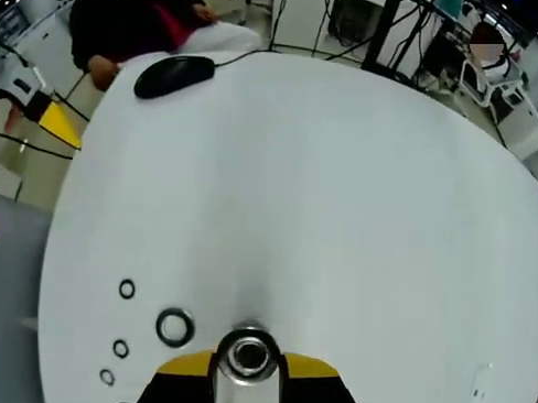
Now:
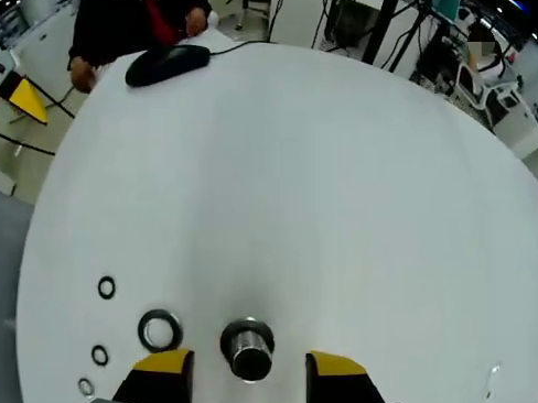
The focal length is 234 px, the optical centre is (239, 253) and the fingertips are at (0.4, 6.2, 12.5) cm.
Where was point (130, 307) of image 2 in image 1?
[148, 306]
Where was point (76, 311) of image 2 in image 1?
[97, 310]
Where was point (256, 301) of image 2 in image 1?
[258, 302]
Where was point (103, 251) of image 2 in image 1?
[118, 255]
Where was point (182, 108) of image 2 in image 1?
[190, 122]
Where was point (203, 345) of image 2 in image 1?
[213, 338]
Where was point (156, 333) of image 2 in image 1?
[172, 328]
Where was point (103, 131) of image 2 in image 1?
[116, 143]
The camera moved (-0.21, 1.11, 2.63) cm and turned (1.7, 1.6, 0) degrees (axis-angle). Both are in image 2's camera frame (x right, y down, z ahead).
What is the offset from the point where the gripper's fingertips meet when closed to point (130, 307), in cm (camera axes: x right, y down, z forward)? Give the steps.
Same point in image 1: (148, 306)
Lens distortion: too large to triangulate
Depth by eye ≈ 16.5 cm
Right of the camera ≈ -8.5 cm
Down from the camera ≈ 4.2 cm
From the fingertips = (right, down, depth) - fingertips = (-8.5, 4.2, 16.5) - (0.4, 6.2, 12.5) = (-8.9, -2.0, 4.0) cm
Would closing now pinch that exact spot? no
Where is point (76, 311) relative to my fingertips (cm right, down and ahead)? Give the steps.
Same point in image 1: (97, 310)
Lens distortion: too large to triangulate
Depth by eye ≈ 16.4 cm
Right of the camera ≈ -14.2 cm
Down from the camera ≈ 5.1 cm
From the fingertips = (right, down, depth) - fingertips = (-14.2, 5.1, 16.4) - (0.4, 6.2, 12.5) = (-14.6, -1.1, 3.9) cm
Would closing now pinch that exact spot? no
